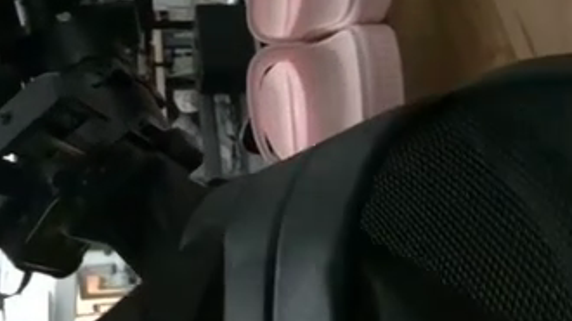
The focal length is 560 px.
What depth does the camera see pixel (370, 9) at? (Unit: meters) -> About 0.332 m.
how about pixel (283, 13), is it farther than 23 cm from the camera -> Yes
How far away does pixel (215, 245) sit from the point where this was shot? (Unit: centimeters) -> Estimated at 9.4 cm.
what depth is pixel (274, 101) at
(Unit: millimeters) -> I'd estimate 435 mm.
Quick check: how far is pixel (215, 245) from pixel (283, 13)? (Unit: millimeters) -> Best guess: 359 mm.
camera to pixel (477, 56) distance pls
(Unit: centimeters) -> Maybe 36.0 cm.
